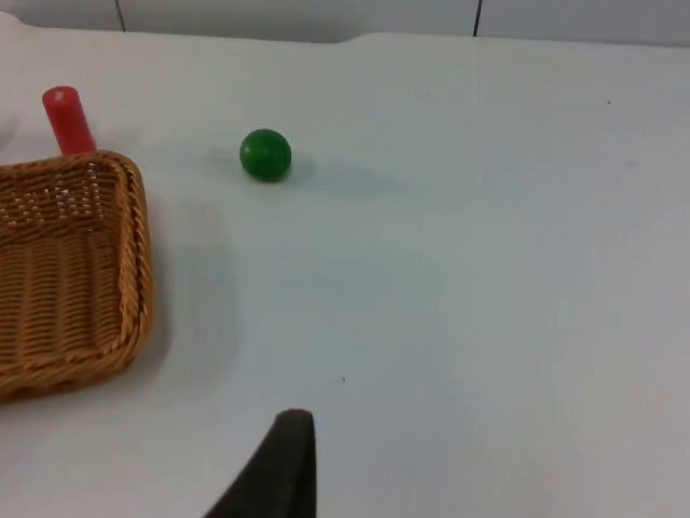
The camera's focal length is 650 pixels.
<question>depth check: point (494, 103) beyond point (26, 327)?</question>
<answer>Yes.</answer>
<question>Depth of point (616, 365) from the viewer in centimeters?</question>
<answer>45 centimeters.</answer>
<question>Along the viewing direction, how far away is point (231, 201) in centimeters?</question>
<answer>56 centimeters.</answer>
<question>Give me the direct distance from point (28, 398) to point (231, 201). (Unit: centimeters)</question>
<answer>22 centimeters.</answer>
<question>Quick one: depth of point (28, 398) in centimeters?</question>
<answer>43 centimeters.</answer>
